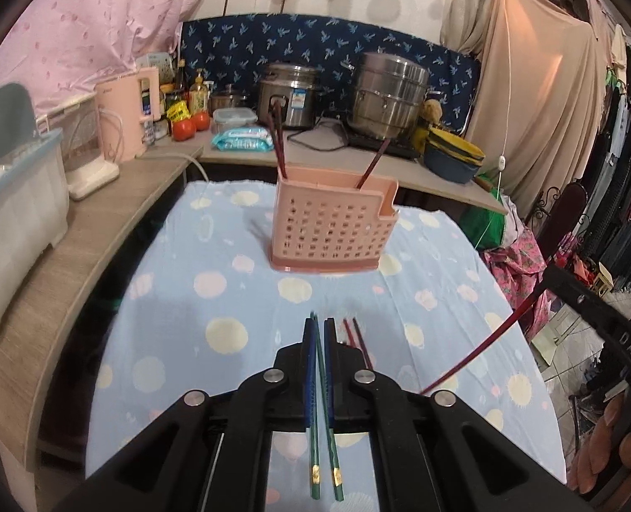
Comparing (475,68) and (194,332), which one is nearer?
(194,332)

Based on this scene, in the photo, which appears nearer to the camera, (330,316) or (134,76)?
(330,316)

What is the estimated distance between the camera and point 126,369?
0.741 ft

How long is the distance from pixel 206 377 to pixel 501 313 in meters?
0.518

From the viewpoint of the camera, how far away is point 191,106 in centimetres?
85.1

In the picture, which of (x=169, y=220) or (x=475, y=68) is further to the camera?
(x=475, y=68)

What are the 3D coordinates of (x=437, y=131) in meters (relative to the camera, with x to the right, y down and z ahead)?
(0.472, -0.486, 0.837)

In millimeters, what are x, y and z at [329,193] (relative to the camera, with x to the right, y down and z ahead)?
(18, -79, 317)

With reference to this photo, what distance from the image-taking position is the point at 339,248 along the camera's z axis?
0.388 metres

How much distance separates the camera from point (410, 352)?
1.053 ft

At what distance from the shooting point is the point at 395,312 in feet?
1.211

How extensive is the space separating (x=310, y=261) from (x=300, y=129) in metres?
0.719

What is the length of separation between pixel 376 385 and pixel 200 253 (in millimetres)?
375

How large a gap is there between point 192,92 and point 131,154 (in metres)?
0.504

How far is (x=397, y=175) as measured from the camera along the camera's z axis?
2.429 feet

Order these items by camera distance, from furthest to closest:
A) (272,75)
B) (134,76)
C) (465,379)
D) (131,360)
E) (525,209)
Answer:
(525,209)
(272,75)
(134,76)
(465,379)
(131,360)

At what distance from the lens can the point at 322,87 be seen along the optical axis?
86.0cm

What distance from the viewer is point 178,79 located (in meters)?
0.798

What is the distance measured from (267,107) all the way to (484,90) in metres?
0.997

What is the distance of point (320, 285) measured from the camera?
1.263ft

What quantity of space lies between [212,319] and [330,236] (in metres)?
0.197

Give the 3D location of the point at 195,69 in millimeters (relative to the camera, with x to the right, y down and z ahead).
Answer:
(-589, -906, 909)

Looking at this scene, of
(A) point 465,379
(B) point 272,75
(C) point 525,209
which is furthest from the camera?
(C) point 525,209
